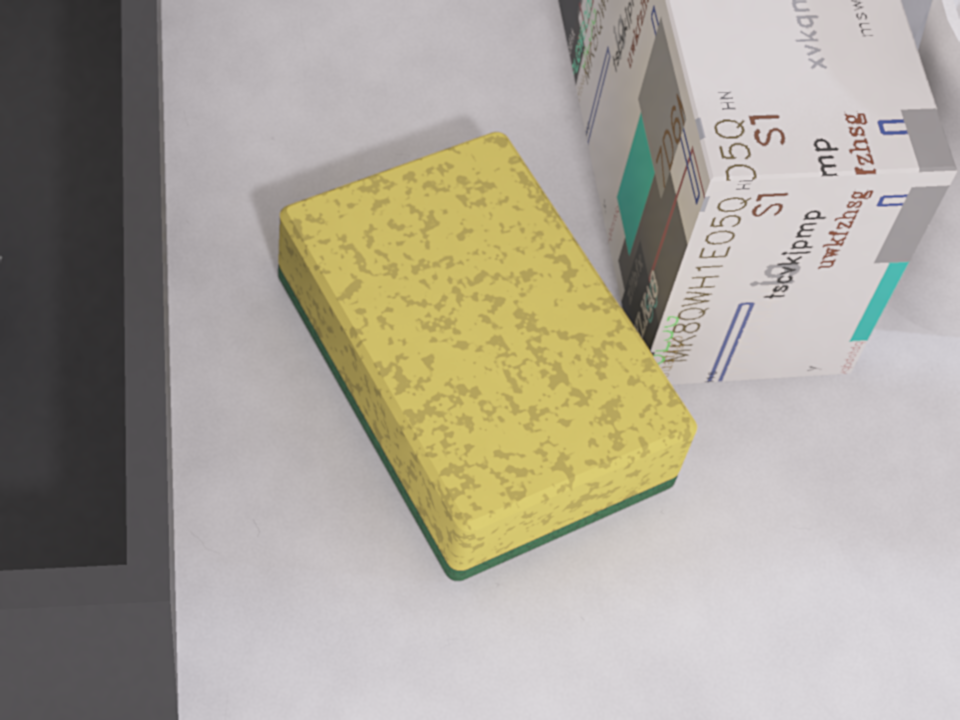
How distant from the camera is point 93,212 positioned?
0.544 meters

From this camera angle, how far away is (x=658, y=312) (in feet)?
1.673

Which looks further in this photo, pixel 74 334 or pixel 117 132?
pixel 117 132

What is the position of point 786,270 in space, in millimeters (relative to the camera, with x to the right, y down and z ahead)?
(80, -23, 494)

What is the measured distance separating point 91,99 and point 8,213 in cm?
4.8

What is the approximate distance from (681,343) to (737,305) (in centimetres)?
2.1

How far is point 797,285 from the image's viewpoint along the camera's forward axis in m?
0.501

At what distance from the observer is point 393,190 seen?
1.719 ft

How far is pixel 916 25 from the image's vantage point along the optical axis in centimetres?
58.1

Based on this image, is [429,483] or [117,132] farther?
[117,132]

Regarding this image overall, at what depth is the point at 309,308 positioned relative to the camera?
0.523m

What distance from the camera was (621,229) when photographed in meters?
0.545

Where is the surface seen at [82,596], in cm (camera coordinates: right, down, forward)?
(-8.5, 5.1, 40.4)

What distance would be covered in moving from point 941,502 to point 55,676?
247mm

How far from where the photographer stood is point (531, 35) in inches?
23.73

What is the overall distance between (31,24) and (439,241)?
15.7cm

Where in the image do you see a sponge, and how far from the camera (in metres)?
(481,353), 0.499 metres

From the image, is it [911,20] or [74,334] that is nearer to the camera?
[74,334]
